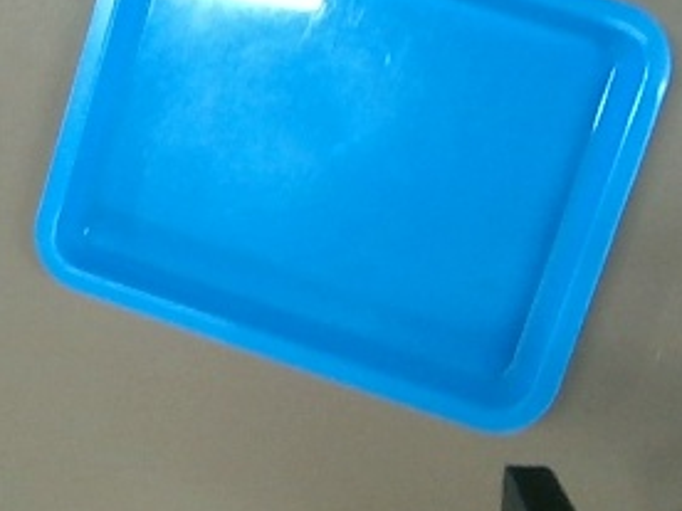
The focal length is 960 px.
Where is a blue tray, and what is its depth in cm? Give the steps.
Pixel: (352, 146)
Opposite edges: (81, 59), (611, 236)
Apparent size = sqrt((611 - 81)^2 + (236 - 59)^2) = 559 px
Real size: about 33.3 cm
Depth = focal length * real size / apparent size = 960 * 33.3 / 559 = 57.2 cm
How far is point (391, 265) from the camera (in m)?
0.601
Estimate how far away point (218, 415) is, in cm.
62.8
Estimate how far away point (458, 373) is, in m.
0.597
